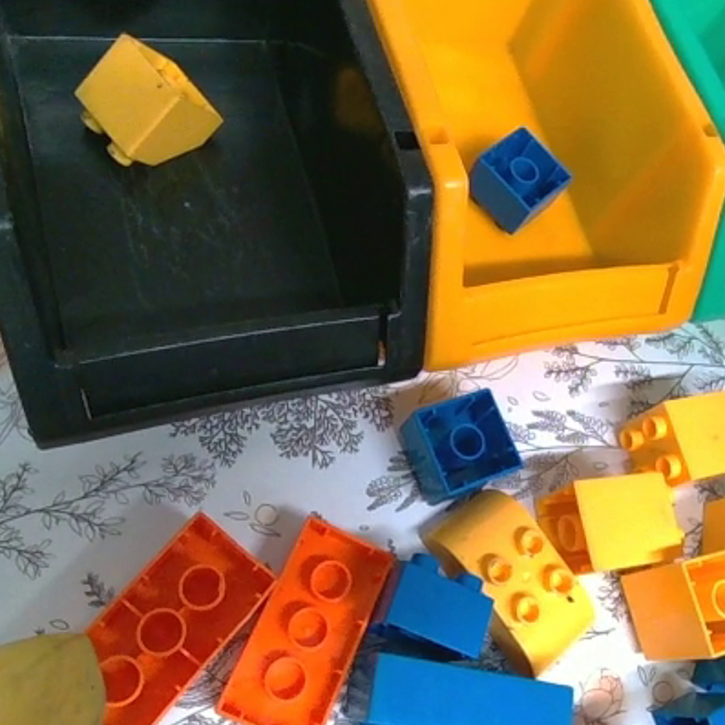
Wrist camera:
**Question:** If the image is split into two equal columns numbered 0 and 1 from the left, which holds the yellow brick at pixel [147, 101], column 0 or column 1?
**Answer:** column 0

**Question:** From the wrist camera's view, which side of the loose legos faces away from the gripper: left or right?
**Answer:** right

**Question:** After turning the image a quarter turn counterclockwise, would the blue brick at pixel [517, 178] sit above or below the yellow brick at pixel [147, 101]?
**Answer:** above

**Question:** Were the loose legos dragged directly away from the gripper, would it drift left or right in this view?
**Answer:** right

**Question:** If you read the photo like a line of Hebrew text, does the orange-yellow bin at pixel [625, 88] come before or after the middle?
**Answer:** before

